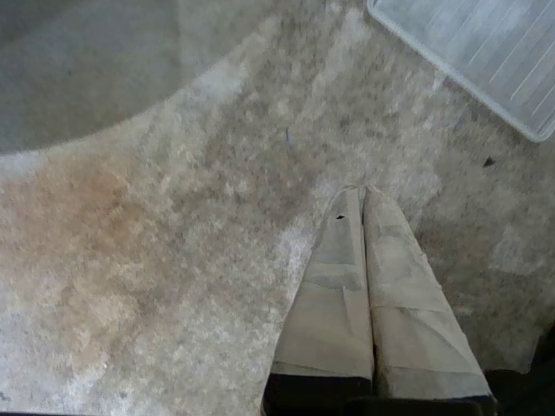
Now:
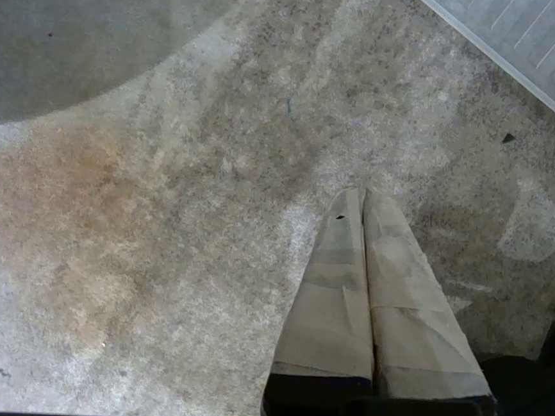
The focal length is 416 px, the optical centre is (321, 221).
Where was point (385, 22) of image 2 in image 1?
[374, 59]
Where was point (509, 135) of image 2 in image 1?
[489, 160]
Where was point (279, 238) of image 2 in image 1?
[277, 258]
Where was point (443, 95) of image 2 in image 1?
[428, 124]
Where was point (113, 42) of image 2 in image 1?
[127, 78]
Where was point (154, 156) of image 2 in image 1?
[161, 181]
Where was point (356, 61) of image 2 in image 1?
[348, 94]
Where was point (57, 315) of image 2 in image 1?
[61, 336]
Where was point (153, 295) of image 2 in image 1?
[156, 315]
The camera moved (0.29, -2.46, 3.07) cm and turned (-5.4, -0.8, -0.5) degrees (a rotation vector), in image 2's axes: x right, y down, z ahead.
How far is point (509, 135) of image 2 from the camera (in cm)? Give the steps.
In image 1: (489, 160)
Lens distortion: small
Without the rotation = (489, 160) rotated by (5.4, 0.8, 0.5) degrees = (500, 120)
Parallax in y = 120 − 135 = -15 px
Pixels from centre = 120 − 221 = -101 px
Depth = (focal length × move down − pixels from centre × move ahead) ÷ parallax = (416 × (-2.46) − (-101) × 3.07) ÷ (-15) = (-1023.36 − (-310.07)) ÷ (-15) = -713.29 ÷ (-15) = 47.6 cm
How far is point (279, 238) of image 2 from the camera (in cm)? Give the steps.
In image 1: (277, 258)
Lens distortion: small
Without the rotation = (277, 258) rotated by (5.4, 0.8, 0.5) degrees = (283, 218)
Parallax in y = 218 − 238 = -20 px
Pixels from centre = 218 − 221 = -3 px
Depth = (focal length × move down − pixels from centre × move ahead) ÷ parallax = (416 × (-2.46) − (-3) × 3.07) ÷ (-20) = (-1023.36 − (-9.21)) ÷ (-20) = -1014.15 ÷ (-20) = 50.7 cm
